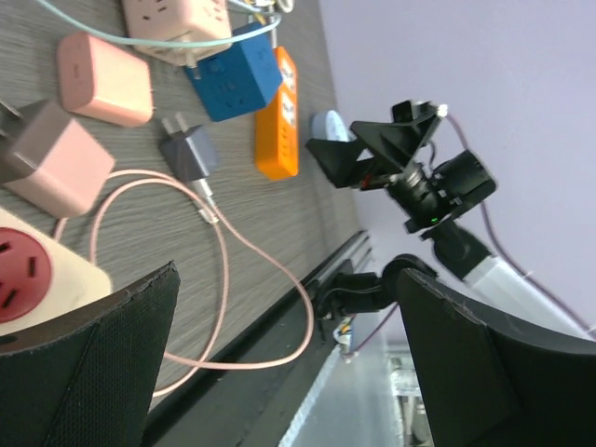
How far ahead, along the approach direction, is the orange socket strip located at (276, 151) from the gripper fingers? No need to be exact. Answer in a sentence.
Only counting the approach direction, the orange socket strip located at (276, 151) is forward of the fingertip plane by 0.23 m.
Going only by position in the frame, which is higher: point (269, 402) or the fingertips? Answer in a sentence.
In the frame, the fingertips appear higher than point (269, 402).
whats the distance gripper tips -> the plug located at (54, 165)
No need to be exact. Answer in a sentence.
The distance from the fingertips to the plug located at (54, 165) is 0.12 m.
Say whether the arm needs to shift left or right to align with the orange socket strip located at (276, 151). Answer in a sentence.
The orange socket strip located at (276, 151) is positioned to the gripper's left.
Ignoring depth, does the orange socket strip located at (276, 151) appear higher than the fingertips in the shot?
Yes.
